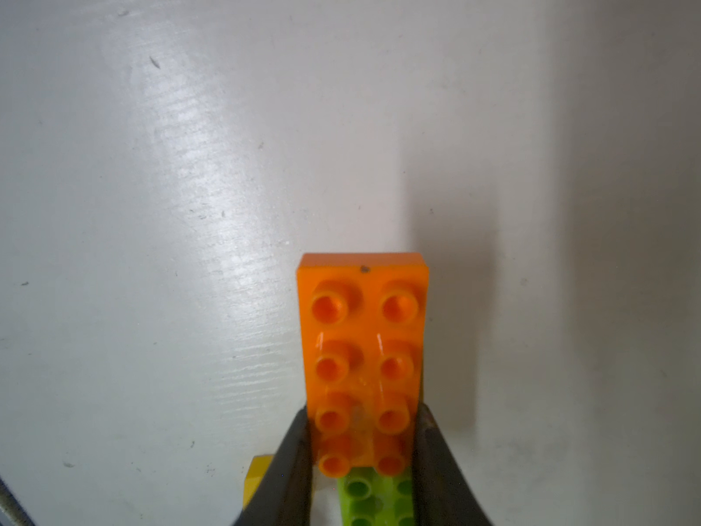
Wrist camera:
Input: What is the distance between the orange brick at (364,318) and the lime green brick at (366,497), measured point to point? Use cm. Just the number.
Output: 5.6
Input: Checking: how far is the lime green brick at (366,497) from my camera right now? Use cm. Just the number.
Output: 9.2
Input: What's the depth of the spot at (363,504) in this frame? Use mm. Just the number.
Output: 96
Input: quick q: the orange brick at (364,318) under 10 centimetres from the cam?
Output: Yes
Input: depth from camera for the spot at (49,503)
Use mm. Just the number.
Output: 194
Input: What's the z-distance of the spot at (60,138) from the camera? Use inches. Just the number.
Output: 4.9
